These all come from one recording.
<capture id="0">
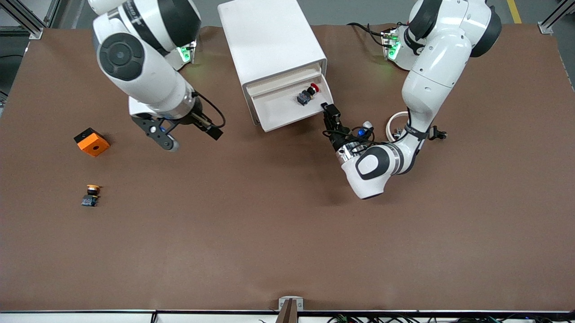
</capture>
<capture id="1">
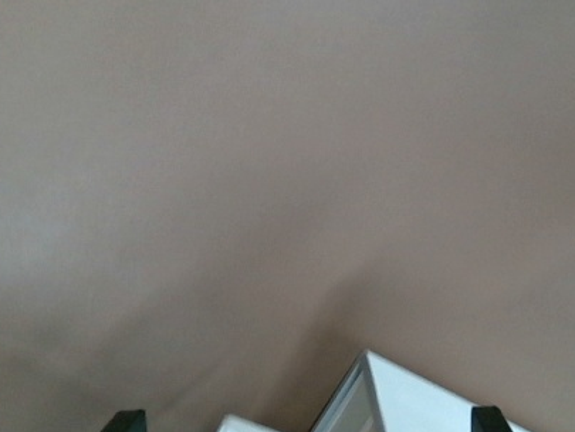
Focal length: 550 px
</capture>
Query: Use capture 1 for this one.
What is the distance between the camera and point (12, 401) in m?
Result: Measured from the camera, point (12, 401) is 0.555 m away.
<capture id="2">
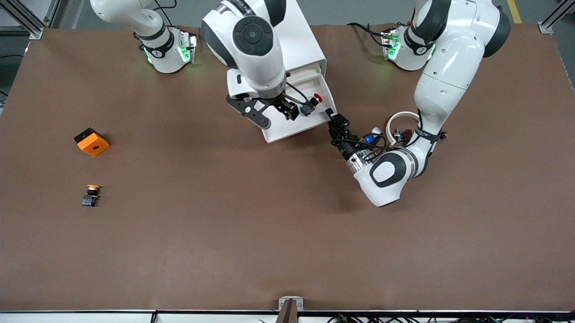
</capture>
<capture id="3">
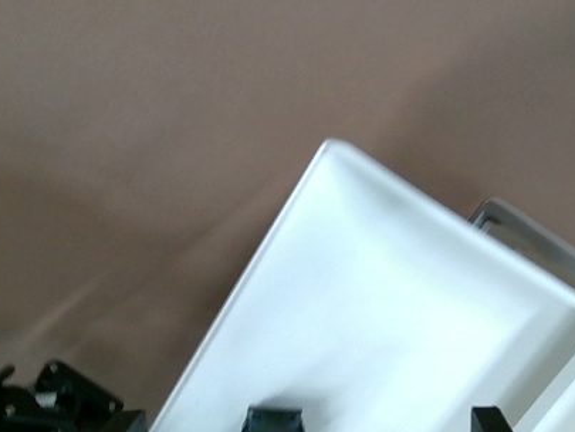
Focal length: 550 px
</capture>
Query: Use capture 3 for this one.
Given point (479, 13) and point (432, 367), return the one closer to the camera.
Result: Between point (479, 13) and point (432, 367), the one that comes first in depth is point (432, 367).
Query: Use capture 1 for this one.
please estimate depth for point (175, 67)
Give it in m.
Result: The camera sees point (175, 67) at a depth of 0.462 m.
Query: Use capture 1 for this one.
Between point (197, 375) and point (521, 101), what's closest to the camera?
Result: Checking point (197, 375) against point (521, 101), the one with less depth is point (521, 101).
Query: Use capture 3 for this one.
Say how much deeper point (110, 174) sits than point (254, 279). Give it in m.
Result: Point (110, 174) is farther from the camera than point (254, 279) by 0.142 m.
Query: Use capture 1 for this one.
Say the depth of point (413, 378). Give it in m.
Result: The depth at point (413, 378) is 0.524 m.
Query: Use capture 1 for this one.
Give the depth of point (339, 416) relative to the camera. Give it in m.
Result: The depth at point (339, 416) is 0.512 m.
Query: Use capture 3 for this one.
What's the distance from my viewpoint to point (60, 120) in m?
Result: Point (60, 120) lies at roughly 0.439 m from the camera.
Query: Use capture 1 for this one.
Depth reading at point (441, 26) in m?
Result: Point (441, 26) lies at roughly 0.446 m from the camera.
